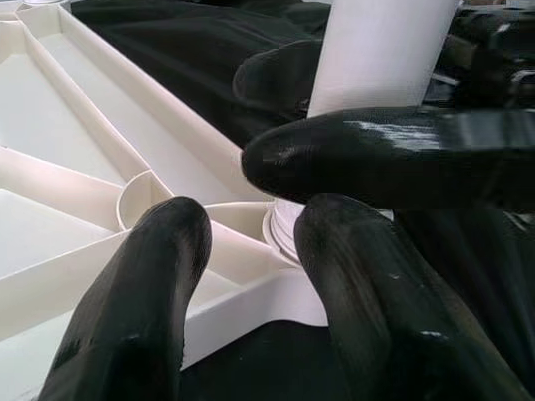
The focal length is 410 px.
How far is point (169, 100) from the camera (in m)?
0.22
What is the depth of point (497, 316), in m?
0.17
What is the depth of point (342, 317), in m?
0.07
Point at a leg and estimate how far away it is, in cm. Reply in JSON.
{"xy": [385, 23], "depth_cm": 8.9}
